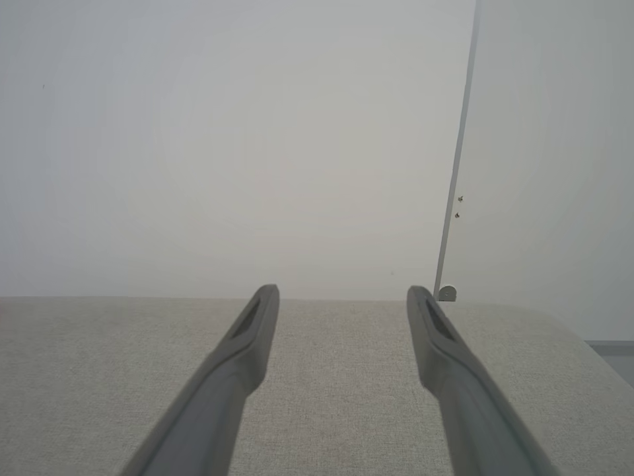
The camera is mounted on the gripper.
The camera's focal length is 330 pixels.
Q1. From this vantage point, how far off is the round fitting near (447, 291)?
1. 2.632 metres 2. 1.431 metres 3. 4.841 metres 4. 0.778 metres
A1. 4.

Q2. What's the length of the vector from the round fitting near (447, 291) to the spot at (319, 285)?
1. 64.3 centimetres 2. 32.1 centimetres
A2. 2.

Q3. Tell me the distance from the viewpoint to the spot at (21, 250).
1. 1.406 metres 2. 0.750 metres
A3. 2.

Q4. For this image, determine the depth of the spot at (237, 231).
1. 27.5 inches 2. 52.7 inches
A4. 1.

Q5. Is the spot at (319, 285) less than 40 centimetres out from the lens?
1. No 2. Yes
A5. 1.

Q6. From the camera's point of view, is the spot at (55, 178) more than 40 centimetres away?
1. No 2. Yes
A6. 2.

